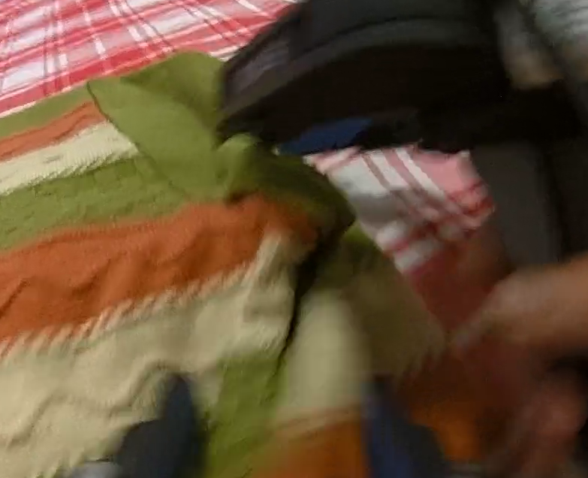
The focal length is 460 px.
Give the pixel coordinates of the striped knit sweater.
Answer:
[49, 269]

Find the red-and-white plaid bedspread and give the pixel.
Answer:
(4,6)

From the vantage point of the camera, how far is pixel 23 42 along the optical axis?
0.525 meters

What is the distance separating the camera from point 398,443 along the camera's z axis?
9.0cm

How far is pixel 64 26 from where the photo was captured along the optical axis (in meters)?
0.546

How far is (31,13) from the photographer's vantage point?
0.670m

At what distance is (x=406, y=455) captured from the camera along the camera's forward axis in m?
0.085
